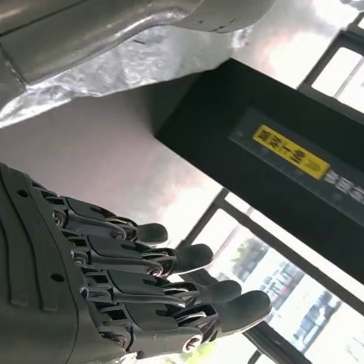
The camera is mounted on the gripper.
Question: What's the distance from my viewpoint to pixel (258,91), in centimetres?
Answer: It's 40.1 cm away.

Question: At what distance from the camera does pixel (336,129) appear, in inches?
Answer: Pixel (336,129) sits about 14.1 in away.

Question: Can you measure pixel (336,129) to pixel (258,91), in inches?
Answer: roughly 4.1 in

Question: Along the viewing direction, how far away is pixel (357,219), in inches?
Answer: Estimated at 13.0 in.

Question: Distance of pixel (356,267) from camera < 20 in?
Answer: Yes

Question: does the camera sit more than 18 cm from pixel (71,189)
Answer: Yes

